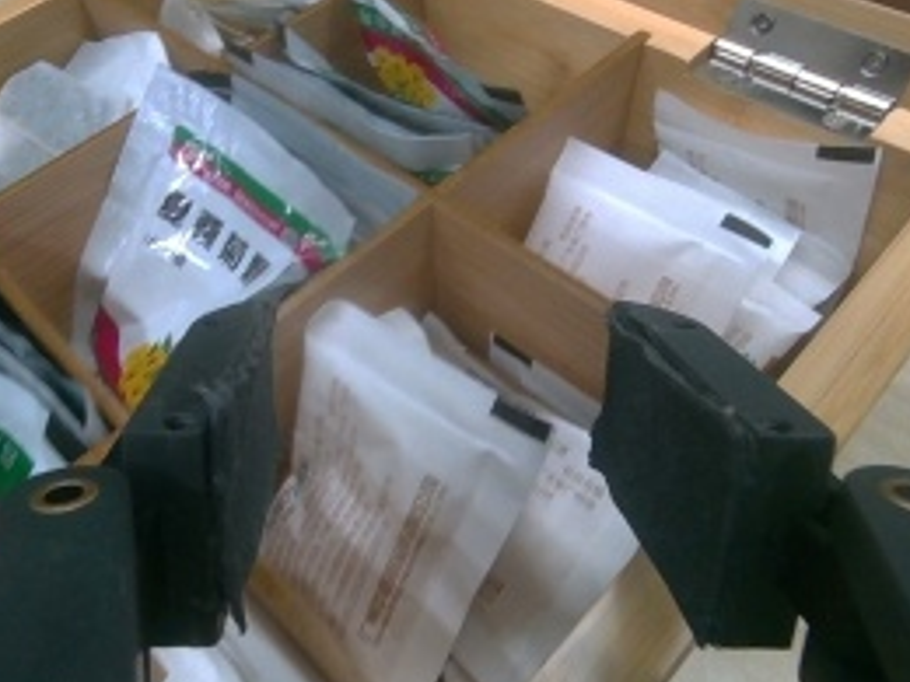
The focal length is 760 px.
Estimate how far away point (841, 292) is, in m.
0.165
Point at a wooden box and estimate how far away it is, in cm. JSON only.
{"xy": [579, 1], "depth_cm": 18.3}
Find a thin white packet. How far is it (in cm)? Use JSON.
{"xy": [390, 494], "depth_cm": 12.8}
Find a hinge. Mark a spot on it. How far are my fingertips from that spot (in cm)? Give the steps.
Where the fingertips would meet: at (429, 348), depth ≈ 11.2 cm
Hinge: at (785, 57), depth ≈ 16.2 cm
Forward = object depth − fingertip depth = 16.2 − 11.2 = 5.0 cm
Right of the fingertips ≈ 8.0 cm
Down from the fingertips ≈ -5.9 cm
Total distance = √(forward² + right² + down²) = √(5.0² + 8.0² + (-5.9)²) = 11.1 cm
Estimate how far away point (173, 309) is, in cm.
16.6
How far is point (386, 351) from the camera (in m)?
0.129
